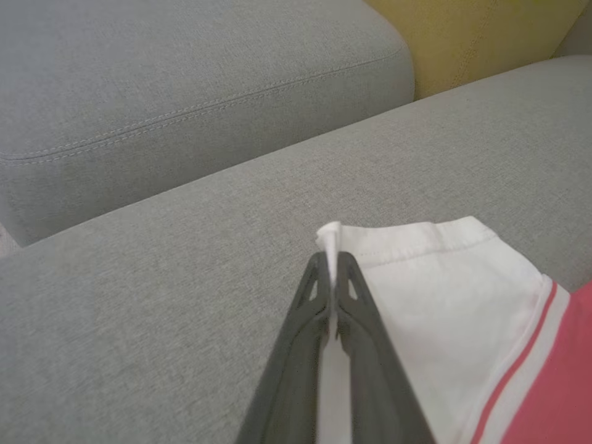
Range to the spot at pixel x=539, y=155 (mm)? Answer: 231
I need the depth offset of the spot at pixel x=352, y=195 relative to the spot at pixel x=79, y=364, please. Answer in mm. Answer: 60
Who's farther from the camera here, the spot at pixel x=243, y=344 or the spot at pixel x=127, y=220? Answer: spot at pixel x=127, y=220
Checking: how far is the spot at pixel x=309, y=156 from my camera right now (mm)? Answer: 243
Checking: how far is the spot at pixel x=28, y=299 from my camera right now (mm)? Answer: 171
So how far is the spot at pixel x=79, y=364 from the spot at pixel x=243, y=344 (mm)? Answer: 76
